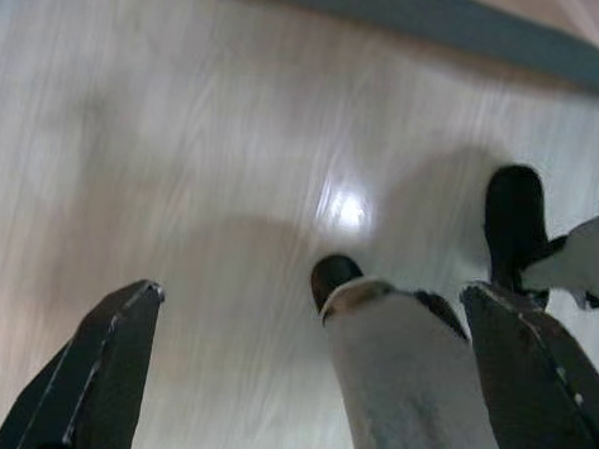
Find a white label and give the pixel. I can't see the white label here.
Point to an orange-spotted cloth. I can't find the orange-spotted cloth in this picture.
